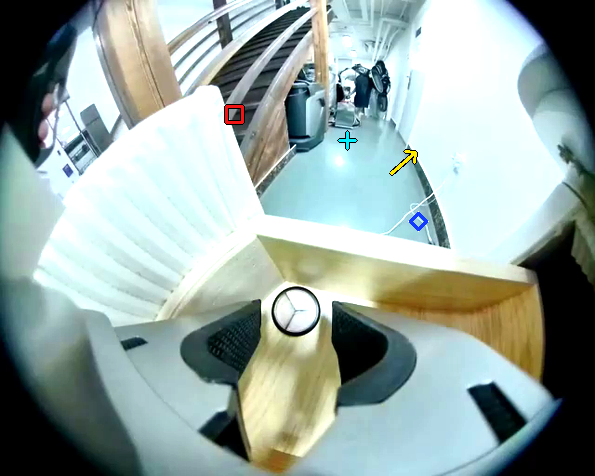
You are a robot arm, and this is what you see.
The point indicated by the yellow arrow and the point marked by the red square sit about 185.0 cm from each other.
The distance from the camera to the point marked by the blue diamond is 81.4 cm.
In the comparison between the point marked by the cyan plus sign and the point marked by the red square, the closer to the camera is the point marked by the red square.
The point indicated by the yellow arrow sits 118.0 cm from the camera.
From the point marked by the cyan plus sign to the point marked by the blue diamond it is 137.5 cm.
